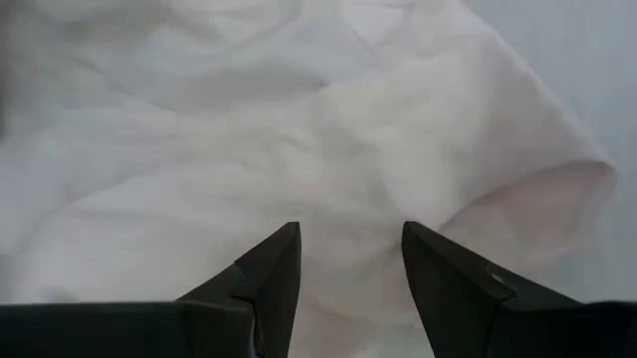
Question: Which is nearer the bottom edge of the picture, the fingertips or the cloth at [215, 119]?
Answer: the fingertips

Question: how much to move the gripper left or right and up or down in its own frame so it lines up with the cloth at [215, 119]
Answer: left: 5.8 centimetres; up: 3.2 centimetres

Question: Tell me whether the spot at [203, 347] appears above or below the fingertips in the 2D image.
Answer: below

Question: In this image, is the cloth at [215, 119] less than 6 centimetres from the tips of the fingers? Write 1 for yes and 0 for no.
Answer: 0

